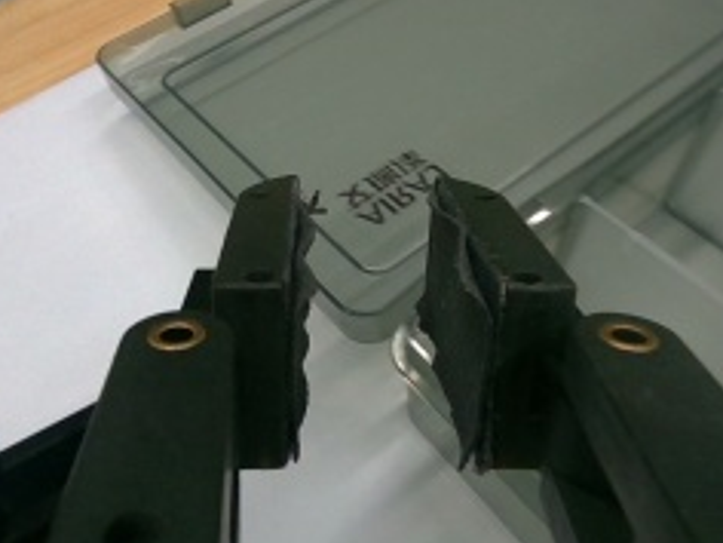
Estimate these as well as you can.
how about pixel x=197, y=41, is it farther than 0.3 m from the camera
(yes/no)
no
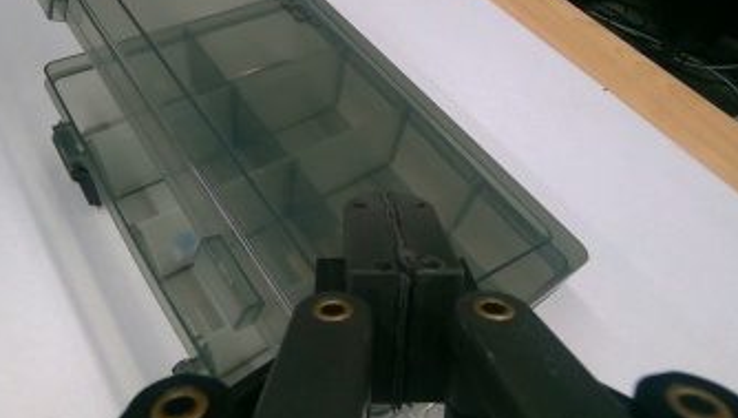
how about pixel x=18, y=1, is it farther than 0.6 m from the camera
(yes/no)
no
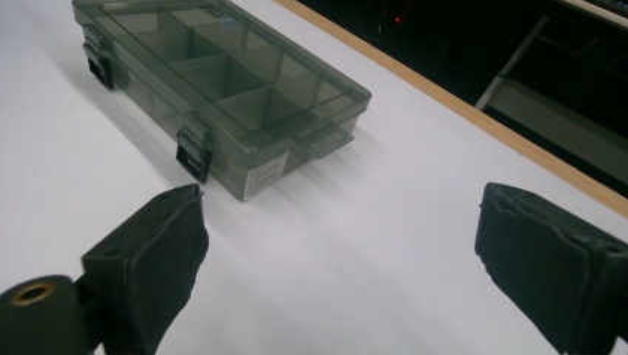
how about pixel x=233, y=252, is it farther than 0.3 m from the camera
(yes/no)
no
